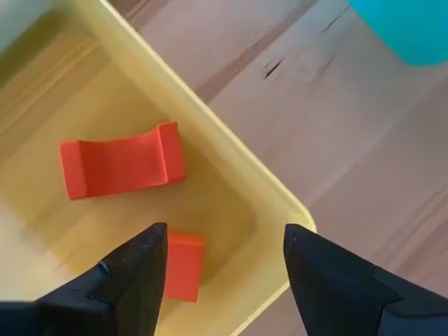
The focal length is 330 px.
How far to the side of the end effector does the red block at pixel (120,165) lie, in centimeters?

left: 5.3

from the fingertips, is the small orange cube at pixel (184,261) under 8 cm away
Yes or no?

Yes.

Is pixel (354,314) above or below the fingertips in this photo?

Below.

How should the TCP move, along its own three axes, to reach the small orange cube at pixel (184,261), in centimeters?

left: 1.9, then down: 3.6, then forward: 4.2

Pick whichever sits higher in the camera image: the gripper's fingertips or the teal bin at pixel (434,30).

The teal bin at pixel (434,30).

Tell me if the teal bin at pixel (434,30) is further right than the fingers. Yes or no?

Yes.

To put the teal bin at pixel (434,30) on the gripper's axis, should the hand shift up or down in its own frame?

up

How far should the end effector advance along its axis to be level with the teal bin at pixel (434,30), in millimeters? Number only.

82

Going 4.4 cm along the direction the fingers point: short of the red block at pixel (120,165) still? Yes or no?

Yes.

